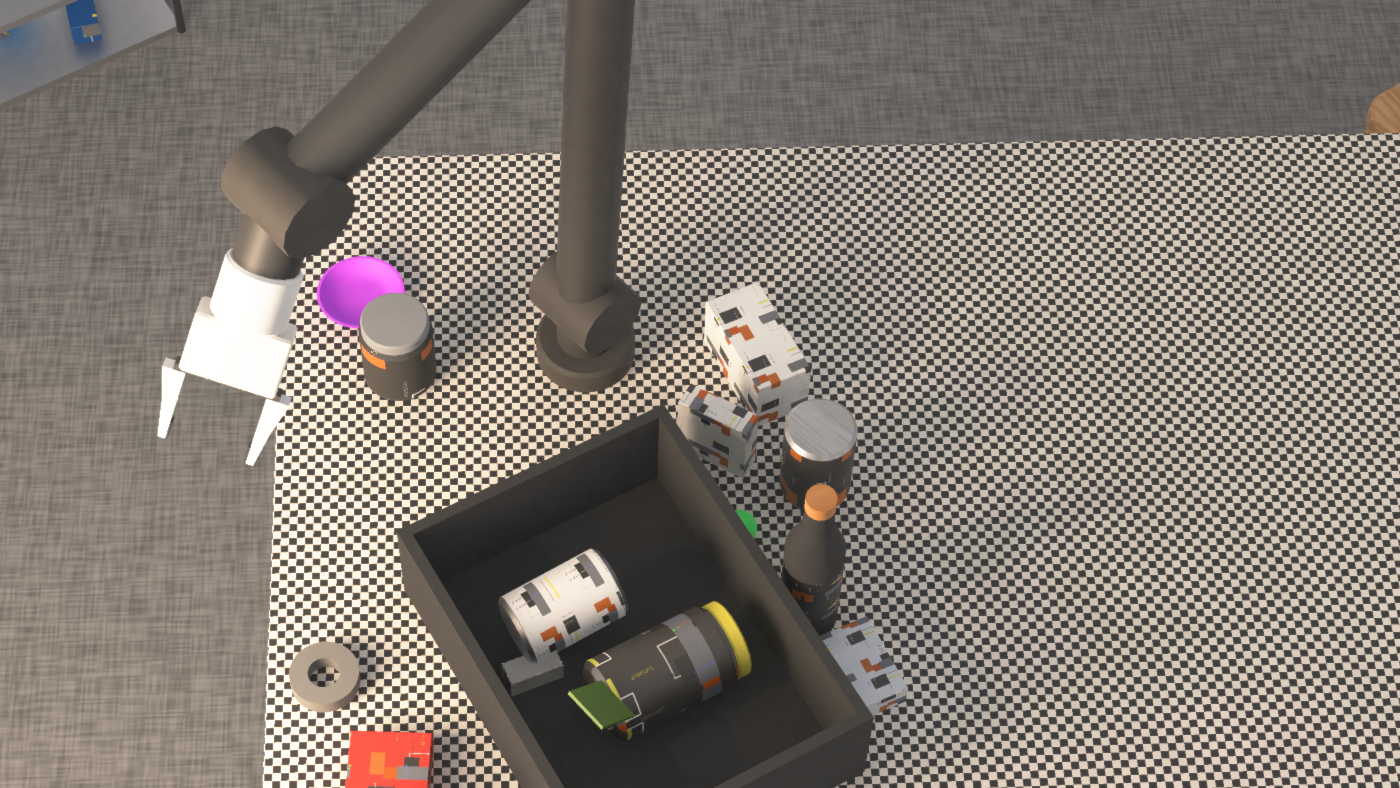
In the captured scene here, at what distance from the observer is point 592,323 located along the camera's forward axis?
112.97 inches

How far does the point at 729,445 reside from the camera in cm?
288.8

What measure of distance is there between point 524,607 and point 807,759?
0.314 m

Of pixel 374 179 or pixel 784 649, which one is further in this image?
pixel 374 179

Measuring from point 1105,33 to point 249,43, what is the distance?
131.7 centimetres

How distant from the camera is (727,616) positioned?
2.743 meters

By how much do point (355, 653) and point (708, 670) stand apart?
361mm

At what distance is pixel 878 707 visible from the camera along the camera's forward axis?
2.774 meters

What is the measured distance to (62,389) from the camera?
3958 millimetres

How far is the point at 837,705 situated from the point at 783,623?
10.1cm

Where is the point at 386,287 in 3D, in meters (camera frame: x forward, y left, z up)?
(3.039, 0.338, 0.115)

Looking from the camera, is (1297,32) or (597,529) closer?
(597,529)

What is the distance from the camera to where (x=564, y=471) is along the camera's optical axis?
9.209ft

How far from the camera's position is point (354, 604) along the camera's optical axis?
283.7 centimetres

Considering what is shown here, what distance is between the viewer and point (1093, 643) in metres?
2.834

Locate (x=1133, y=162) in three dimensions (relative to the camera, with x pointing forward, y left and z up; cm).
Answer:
(316.3, -48.7, 26.0)

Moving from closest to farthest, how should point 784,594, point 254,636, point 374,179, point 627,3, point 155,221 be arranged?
point 627,3 < point 784,594 < point 374,179 < point 254,636 < point 155,221
